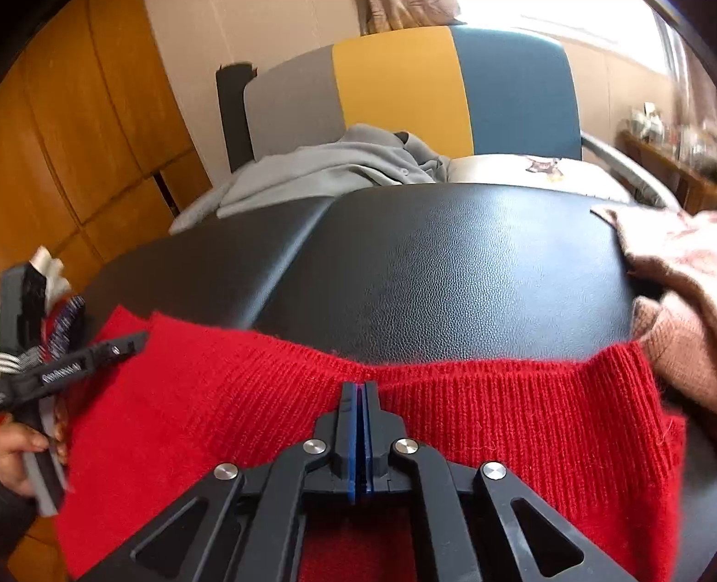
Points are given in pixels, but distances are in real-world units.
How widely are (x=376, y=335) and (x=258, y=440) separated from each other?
0.342 ft

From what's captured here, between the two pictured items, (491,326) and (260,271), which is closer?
(491,326)

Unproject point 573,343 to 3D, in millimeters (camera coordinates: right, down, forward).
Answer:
(138, 30, 142)

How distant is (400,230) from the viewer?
0.286 m

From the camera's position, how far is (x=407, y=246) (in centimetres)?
26.0

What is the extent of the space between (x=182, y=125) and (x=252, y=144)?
63.1 centimetres

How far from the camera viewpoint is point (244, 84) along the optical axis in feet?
2.736

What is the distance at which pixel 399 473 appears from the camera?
70mm

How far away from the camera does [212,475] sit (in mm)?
58

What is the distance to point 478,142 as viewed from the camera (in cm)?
70.5

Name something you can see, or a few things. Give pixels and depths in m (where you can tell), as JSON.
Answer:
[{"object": "red sweater", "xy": [517, 416], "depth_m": 0.098}, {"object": "pink knitted garment", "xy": [678, 279]}]

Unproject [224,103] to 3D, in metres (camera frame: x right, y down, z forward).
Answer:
(-0.550, -0.803, 0.897)

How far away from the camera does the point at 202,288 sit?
30.2cm

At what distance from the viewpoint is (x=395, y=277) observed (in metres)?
0.230

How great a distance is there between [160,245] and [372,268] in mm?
530

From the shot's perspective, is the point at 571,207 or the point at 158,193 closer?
the point at 571,207

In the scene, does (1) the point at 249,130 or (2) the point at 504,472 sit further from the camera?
(1) the point at 249,130

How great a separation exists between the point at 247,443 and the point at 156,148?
1.446 meters
